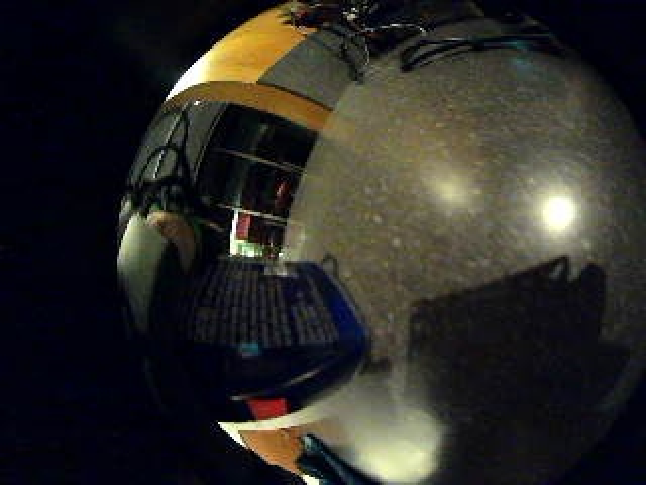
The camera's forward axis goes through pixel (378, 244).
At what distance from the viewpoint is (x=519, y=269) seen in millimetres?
35
